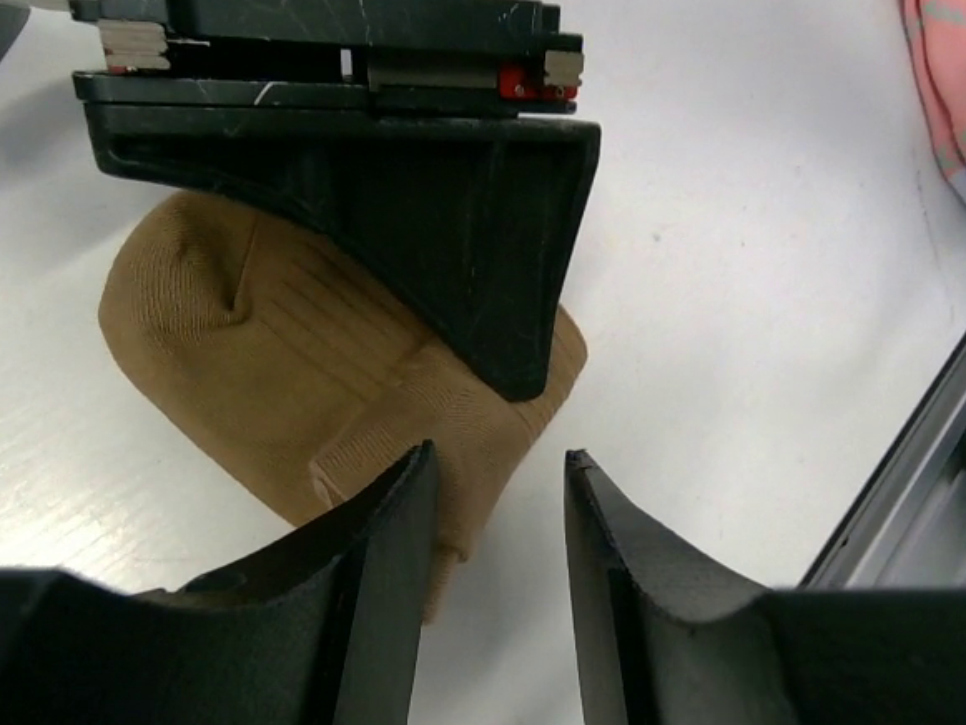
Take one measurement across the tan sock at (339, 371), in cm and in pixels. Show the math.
Real size ≈ 12.1 cm
Edges: (125, 241), (510, 475)
Size in pixels = √((510 - 125)² + (475 - 241)²) = 451 px
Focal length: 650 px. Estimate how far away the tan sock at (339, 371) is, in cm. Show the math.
Distance from the camera = focal length · real size / size in pixels = 650 · 12.1 / 451 = 17.4 cm
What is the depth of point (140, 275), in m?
0.168
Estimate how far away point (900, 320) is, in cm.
31.1
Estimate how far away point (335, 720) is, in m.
0.073
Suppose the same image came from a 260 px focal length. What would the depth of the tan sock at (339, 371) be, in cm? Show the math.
Distance from the camera = focal length · real size / size in pixels = 260 · 12.1 / 451 = 7.0 cm
